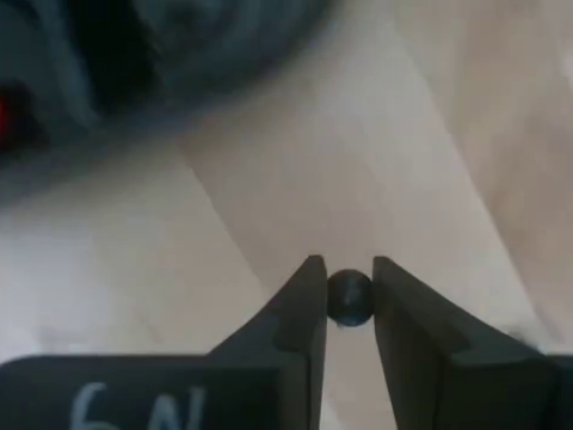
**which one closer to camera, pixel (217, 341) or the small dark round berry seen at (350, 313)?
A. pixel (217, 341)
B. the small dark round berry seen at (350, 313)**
B.

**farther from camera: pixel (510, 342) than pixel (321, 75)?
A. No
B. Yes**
A.

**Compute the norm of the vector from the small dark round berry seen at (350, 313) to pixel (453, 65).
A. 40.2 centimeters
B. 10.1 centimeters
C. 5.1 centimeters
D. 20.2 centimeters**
B.

